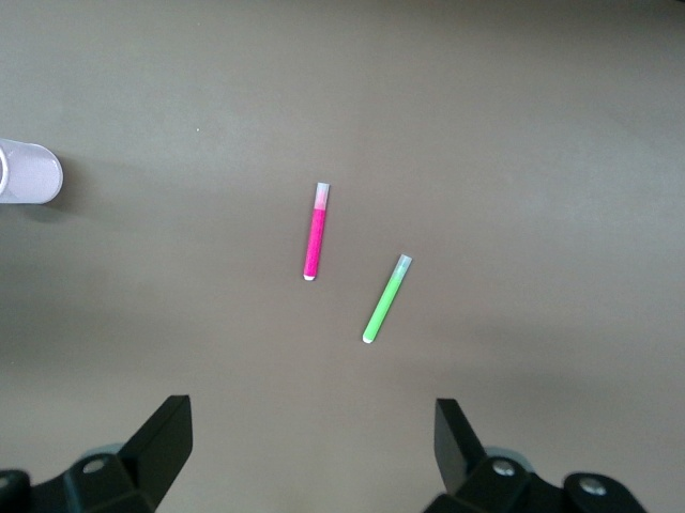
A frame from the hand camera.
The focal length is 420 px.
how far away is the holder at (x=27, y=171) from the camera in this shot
49.9 centimetres
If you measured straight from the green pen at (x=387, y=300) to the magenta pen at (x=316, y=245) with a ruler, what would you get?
12.3 centimetres
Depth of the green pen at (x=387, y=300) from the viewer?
56.4 centimetres
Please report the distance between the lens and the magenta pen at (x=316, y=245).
55.9 centimetres
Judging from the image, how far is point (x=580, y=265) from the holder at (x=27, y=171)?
71.7 centimetres
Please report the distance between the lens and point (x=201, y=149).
55.5 centimetres
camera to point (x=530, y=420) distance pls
58.6 centimetres
